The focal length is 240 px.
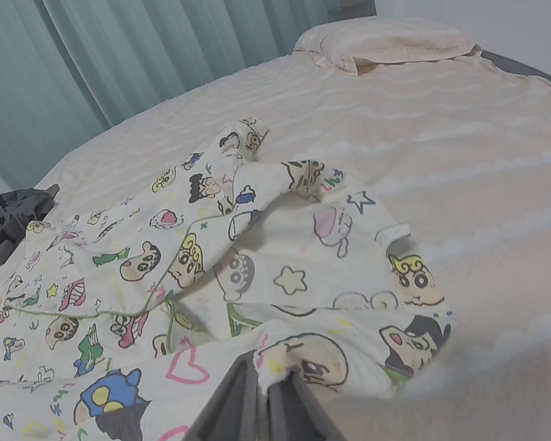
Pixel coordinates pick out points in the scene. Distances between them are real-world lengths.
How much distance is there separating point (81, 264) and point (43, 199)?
0.468 m

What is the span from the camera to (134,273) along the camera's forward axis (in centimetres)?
20.4

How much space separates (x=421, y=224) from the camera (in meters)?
0.174

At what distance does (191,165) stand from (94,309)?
0.719 ft

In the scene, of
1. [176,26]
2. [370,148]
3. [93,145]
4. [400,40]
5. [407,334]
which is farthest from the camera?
[176,26]

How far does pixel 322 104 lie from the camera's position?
39.4 centimetres

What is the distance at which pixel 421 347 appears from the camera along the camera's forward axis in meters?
0.102

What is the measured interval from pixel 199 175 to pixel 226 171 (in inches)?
3.25

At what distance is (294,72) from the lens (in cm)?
64.7

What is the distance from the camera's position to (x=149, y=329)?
0.517 feet

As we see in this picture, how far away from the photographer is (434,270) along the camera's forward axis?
0.476 ft

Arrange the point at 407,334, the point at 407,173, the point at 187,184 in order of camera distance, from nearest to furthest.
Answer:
1. the point at 407,334
2. the point at 407,173
3. the point at 187,184

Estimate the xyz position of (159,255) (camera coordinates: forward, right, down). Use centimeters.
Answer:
(21.5, -11.3, 3.4)

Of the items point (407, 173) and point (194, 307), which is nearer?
point (194, 307)

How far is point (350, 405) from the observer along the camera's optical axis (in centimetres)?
9.6

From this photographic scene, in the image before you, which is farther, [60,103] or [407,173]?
[60,103]

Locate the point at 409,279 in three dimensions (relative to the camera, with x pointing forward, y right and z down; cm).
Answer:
(14.3, 8.8, 3.7)

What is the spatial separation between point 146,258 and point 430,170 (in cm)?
29.4

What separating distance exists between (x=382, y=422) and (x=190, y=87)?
1.663 metres

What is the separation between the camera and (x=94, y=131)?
1.408 m

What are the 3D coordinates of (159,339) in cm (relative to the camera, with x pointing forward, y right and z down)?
(14.5, -8.1, 8.4)

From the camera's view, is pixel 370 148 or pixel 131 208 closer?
pixel 370 148

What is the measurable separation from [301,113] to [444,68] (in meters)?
0.384
